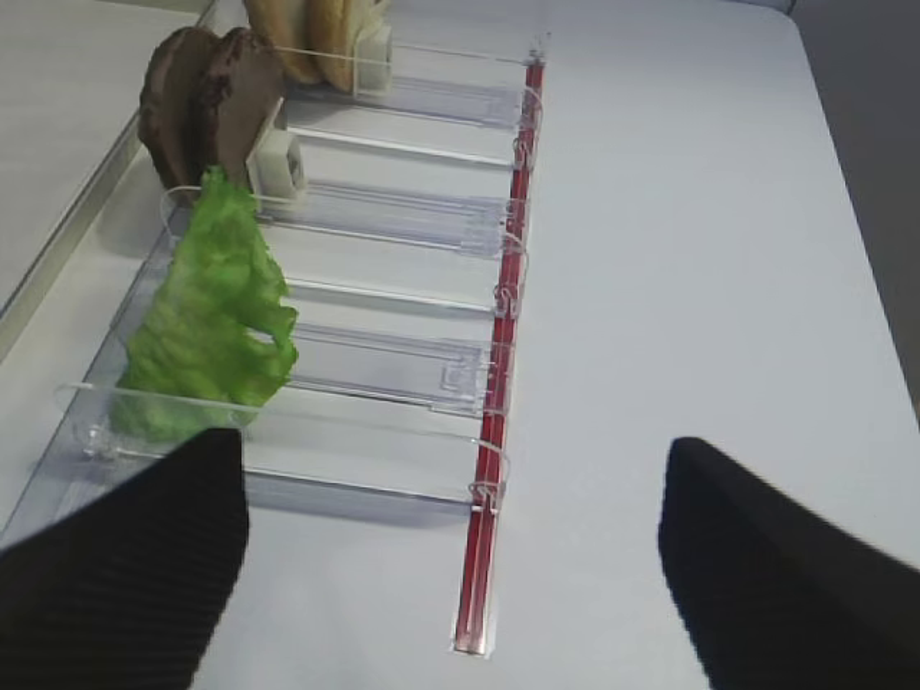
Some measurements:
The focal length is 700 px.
In this wrist-camera shot, is the red strip at pixel (470,631) to the right or the left of the lettuce at pixel (212,338)?
A: right
B: left
A

To get to the lettuce at pixel (212,338), does the red strip at pixel (470,631) need to travel up or down in the frame?
A: up
B: down
A

